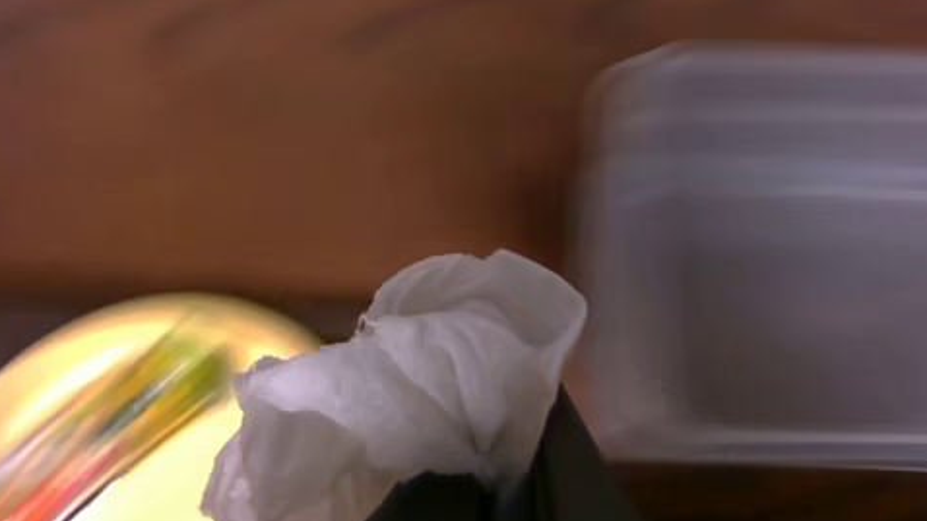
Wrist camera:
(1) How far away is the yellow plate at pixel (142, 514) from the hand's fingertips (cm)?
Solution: 23.0 centimetres, roughly.
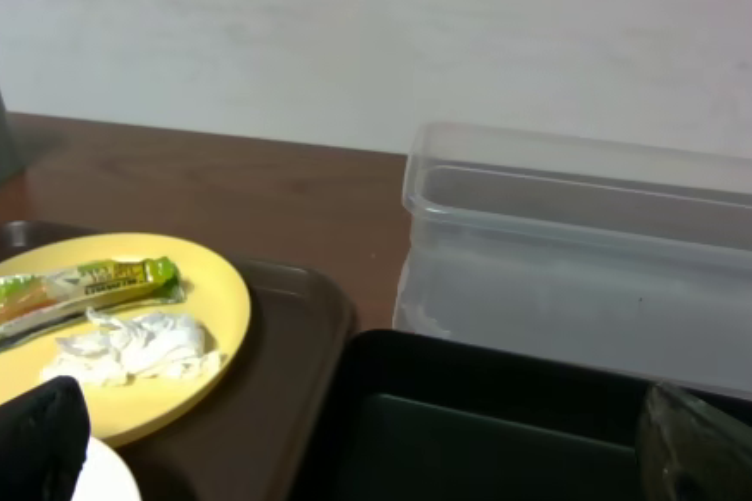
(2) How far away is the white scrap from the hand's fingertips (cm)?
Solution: 25.0 centimetres, roughly.
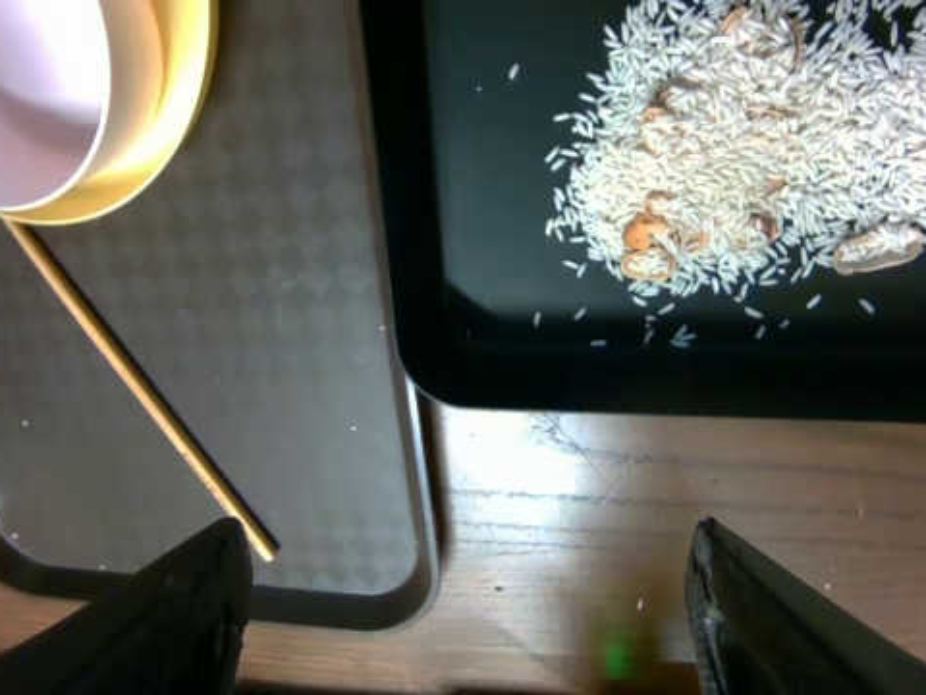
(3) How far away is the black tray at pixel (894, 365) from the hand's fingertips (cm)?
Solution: 21.1 centimetres, roughly.
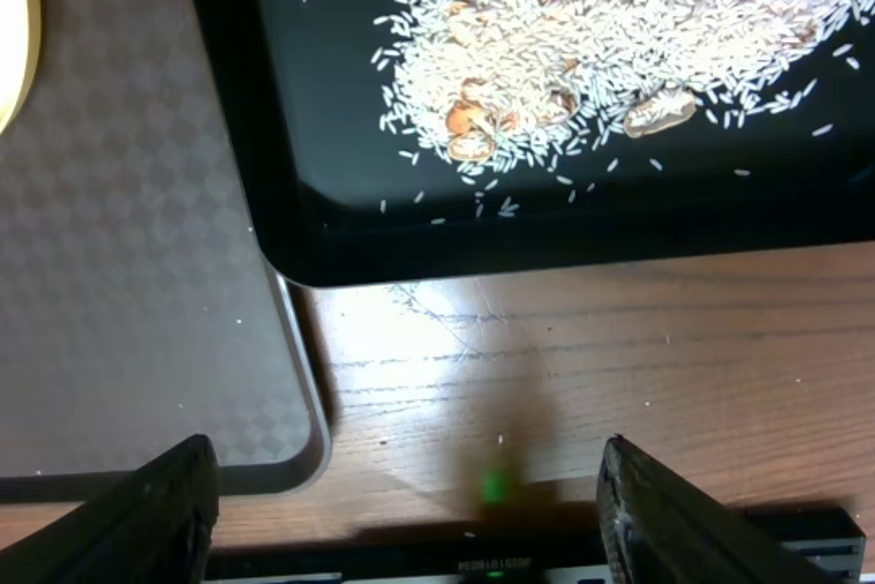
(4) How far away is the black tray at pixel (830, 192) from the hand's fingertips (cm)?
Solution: 23.6 centimetres, roughly.
